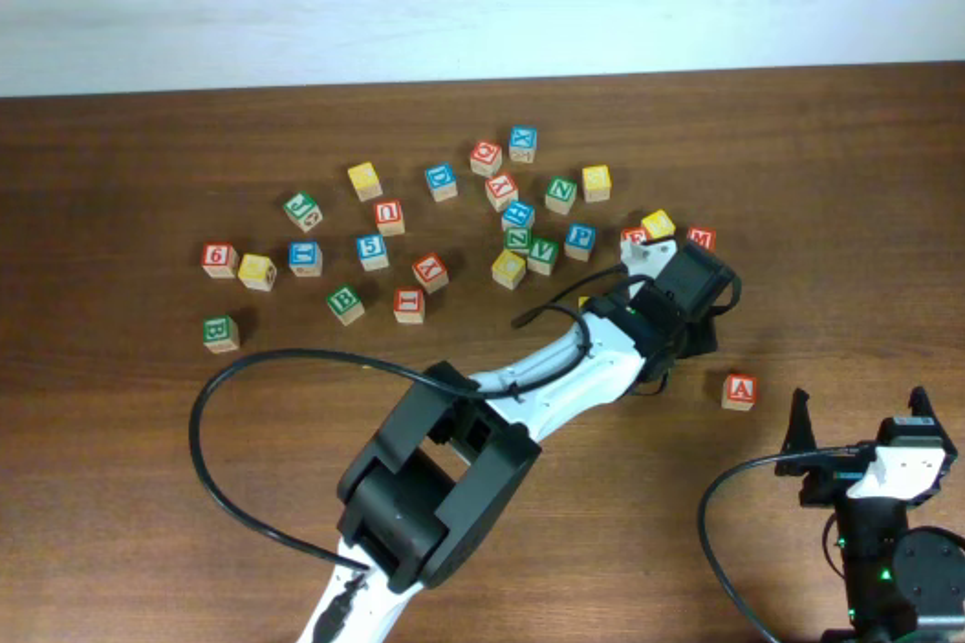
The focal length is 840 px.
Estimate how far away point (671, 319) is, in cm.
74.0
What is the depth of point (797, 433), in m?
0.726
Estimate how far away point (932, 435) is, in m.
0.724
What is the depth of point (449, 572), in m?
0.547
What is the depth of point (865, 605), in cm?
66.7
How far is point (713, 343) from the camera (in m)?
0.853
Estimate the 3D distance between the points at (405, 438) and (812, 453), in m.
0.364
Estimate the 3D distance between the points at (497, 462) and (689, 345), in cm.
39.5
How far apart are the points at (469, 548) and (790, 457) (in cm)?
31.5
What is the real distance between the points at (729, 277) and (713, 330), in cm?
11.2
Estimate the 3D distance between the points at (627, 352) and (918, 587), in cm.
26.7
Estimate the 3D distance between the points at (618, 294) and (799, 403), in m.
0.197
